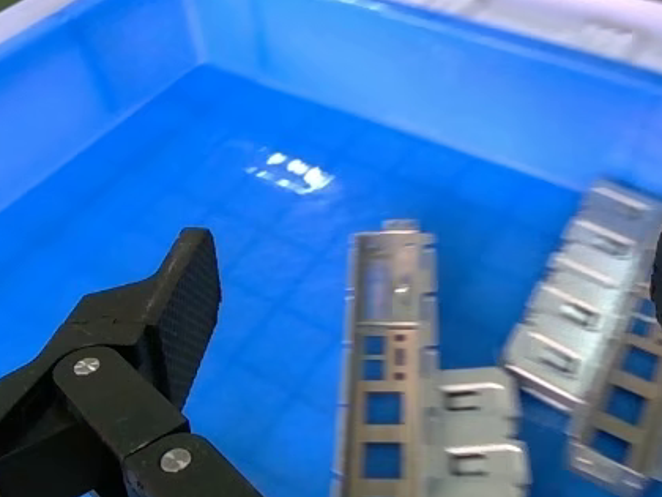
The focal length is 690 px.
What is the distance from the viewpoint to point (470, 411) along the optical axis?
0.806 feet

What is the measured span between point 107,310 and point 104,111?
0.29 metres

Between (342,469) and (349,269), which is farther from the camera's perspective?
(349,269)

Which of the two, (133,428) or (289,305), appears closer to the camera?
(133,428)

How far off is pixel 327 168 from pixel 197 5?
14.0 centimetres

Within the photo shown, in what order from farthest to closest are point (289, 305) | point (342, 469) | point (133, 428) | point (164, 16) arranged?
point (164, 16), point (289, 305), point (342, 469), point (133, 428)

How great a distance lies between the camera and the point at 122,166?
37.3cm

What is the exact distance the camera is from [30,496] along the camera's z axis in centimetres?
10.7

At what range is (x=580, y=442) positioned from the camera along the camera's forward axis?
0.796 ft

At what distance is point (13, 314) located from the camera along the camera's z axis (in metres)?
0.31

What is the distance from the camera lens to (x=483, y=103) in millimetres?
335

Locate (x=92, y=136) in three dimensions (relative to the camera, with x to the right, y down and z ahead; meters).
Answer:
(-0.130, -0.062, 0.387)

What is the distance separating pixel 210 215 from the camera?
344 millimetres

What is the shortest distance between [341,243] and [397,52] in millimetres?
106

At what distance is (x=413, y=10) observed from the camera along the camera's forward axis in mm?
335

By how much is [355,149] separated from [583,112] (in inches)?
4.77

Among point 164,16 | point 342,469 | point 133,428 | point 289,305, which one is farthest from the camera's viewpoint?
point 164,16

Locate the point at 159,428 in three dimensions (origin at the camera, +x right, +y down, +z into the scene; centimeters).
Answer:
(-2.2, 2.4, 9.5)

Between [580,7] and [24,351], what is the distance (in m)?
0.39

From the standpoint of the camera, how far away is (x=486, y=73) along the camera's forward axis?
0.32 metres

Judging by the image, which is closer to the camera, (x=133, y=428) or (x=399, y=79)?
(x=133, y=428)

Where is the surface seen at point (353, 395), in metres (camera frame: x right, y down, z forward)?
(0.009, 0.055, 0.261)

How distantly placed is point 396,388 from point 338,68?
19.3 centimetres
